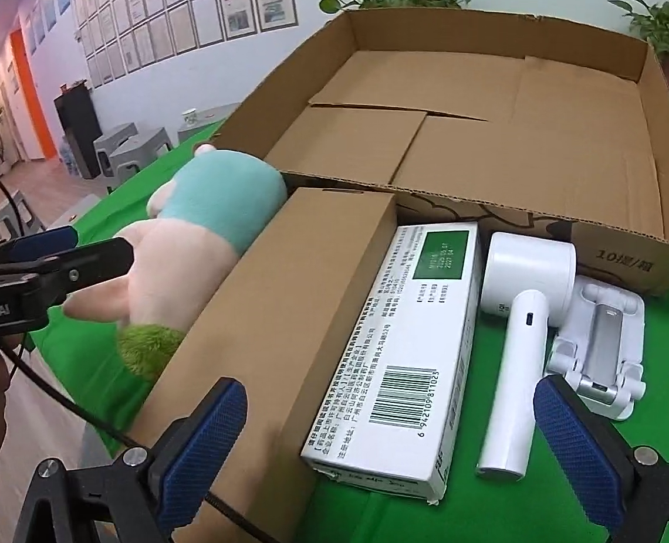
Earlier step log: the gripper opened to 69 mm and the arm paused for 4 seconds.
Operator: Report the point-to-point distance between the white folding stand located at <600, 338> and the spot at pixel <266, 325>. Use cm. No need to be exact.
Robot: 20 centimetres
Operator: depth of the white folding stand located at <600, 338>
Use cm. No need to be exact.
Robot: 18 centimetres
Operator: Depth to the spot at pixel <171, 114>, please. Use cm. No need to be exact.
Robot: 230 centimetres
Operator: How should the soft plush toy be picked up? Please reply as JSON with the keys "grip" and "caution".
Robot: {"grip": "close gently around the middle of the body", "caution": "avoid pulling on the green fuzzy part"}
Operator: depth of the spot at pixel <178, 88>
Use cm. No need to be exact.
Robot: 209 centimetres
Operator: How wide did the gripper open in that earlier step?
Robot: 69 mm
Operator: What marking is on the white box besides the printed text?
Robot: It has a black-and-white barcode and a dark green square printed on it.
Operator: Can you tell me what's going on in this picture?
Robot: A gripper with blue textured pads is held over a green-covered table with an open cardboard box, a plush toy, a brown box, a white printed box and some white plastic gadgets.
